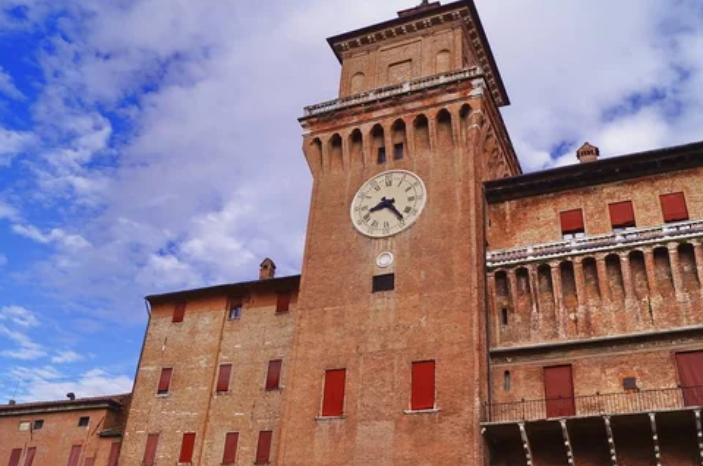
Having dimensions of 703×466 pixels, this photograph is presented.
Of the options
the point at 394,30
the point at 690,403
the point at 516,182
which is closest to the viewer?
the point at 690,403

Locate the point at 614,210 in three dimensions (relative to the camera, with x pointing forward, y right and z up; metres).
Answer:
(27.63, 10.21, 0.88)

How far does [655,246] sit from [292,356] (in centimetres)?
1423

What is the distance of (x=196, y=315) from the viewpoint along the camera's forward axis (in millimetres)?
36935

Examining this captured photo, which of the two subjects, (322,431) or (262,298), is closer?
(322,431)

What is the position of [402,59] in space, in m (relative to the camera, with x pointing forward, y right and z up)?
(34.43, 2.42, 8.27)

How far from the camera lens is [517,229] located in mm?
29057

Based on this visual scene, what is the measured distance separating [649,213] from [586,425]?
345 inches

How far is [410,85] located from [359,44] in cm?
560

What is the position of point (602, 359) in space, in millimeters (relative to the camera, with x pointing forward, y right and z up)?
(24766, 8779, -4425)

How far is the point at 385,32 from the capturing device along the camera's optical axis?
3521cm

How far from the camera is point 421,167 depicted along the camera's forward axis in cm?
3014

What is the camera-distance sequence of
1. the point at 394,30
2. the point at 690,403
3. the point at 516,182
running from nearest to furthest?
the point at 690,403 → the point at 516,182 → the point at 394,30

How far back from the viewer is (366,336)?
27.4m

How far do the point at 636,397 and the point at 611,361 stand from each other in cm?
156

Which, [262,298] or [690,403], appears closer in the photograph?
[690,403]

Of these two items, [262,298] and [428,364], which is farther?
[262,298]

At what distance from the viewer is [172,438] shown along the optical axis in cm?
3354

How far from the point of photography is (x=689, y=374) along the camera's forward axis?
76.7 ft

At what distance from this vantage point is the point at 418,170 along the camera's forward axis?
3011 centimetres

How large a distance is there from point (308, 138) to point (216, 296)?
976 centimetres

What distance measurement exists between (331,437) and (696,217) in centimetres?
1556

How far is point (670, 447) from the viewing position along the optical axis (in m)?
22.6
